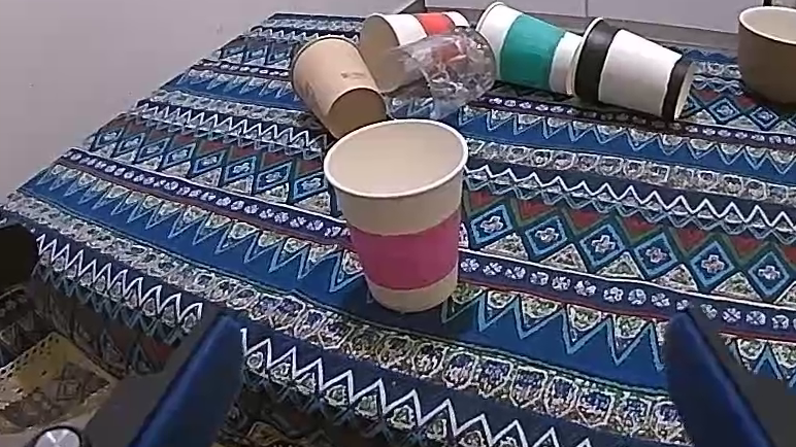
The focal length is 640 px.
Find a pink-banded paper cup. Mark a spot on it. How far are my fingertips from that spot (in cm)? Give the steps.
Where the fingertips would meet: at (451, 331), depth ≈ 12.9 cm
Pink-banded paper cup: at (400, 200), depth ≈ 30.2 cm
Forward = object depth - fingertip depth = 30.2 - 12.9 = 17.3 cm
Right of the fingertips ≈ -2.3 cm
Down from the fingertips ≈ -1.6 cm
Distance = sqrt(forward^2 + right^2 + down^2) = sqrt(17.3^2 + (-2.3)^2 + (-1.6)^2) = 17.5 cm
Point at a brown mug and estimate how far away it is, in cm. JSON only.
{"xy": [790, 50], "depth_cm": 48.5}
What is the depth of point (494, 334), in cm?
33.3
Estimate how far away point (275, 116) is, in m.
0.576
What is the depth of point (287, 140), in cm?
53.6
